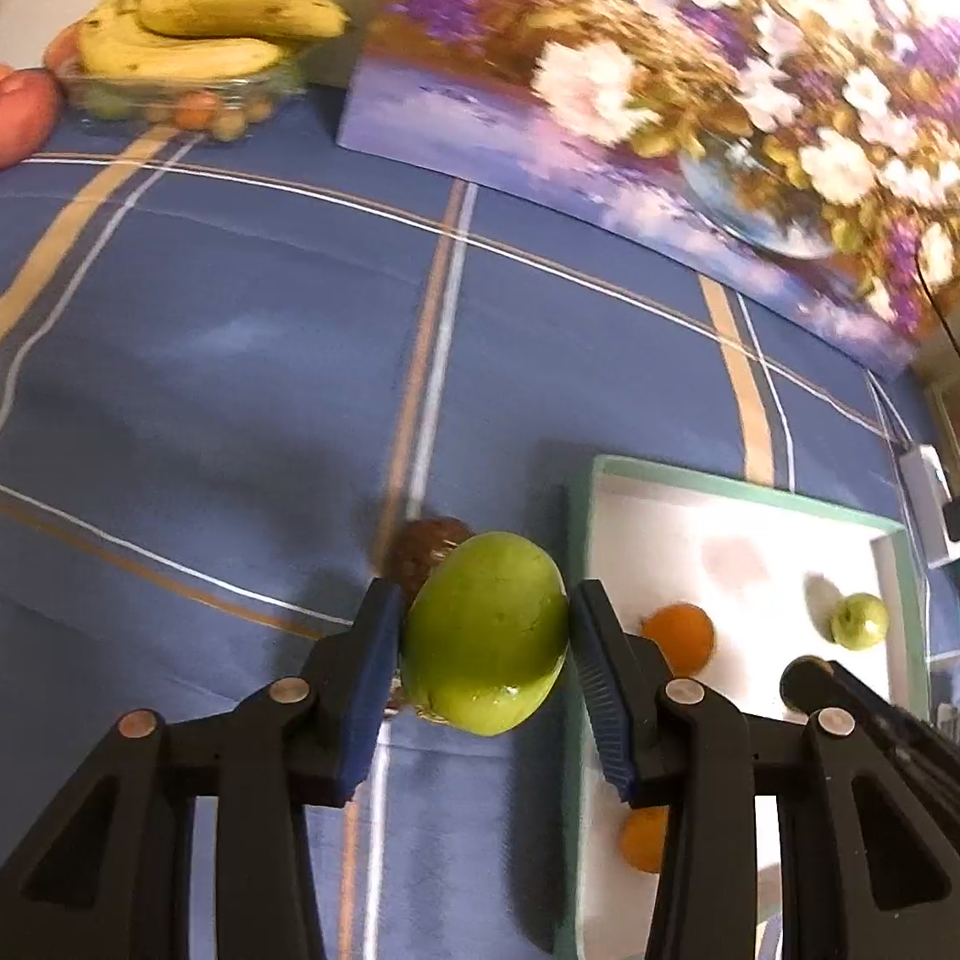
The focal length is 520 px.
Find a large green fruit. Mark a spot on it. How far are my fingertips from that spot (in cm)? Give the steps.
Where the fingertips would meet: at (477, 589), depth: about 13.1 cm
Large green fruit: at (487, 629), depth: about 10.7 cm
Ahead = object depth - fingertip depth = 10.7 - 13.1 = -2.4 cm
Right of the fingertips: about 0.2 cm
Down from the fingertips: about 0.3 cm
Total distance = sqrt(ahead^2 + right^2 + down^2) = sqrt((-2.4)^2 + 0.2^2 + 0.3^2) = 2.4 cm
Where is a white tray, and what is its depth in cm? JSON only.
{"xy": [657, 533], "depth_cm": 25.0}
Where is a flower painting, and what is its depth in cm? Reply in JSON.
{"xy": [741, 67], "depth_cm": 24.4}
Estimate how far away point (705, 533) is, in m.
0.261
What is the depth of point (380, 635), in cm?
9.5
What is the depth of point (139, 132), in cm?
26.2
